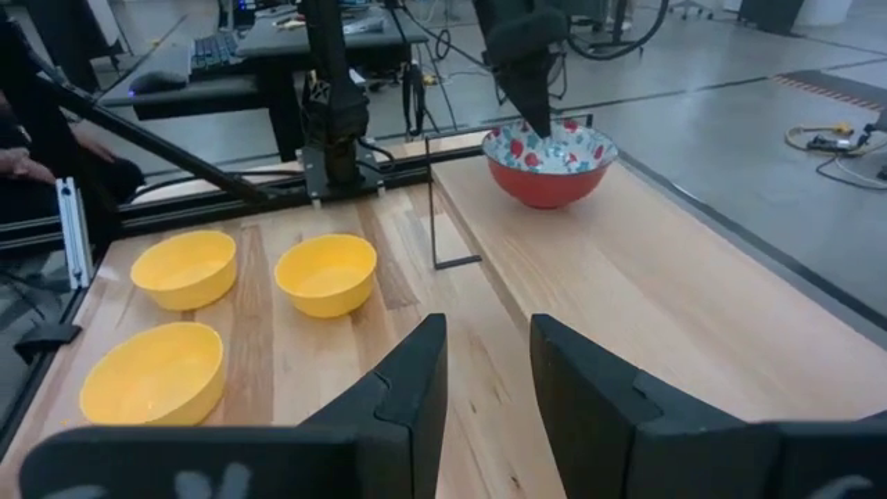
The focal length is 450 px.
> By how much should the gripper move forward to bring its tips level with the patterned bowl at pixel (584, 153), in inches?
13.2 in.
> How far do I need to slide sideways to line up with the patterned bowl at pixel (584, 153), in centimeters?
Right: 12.0 cm.
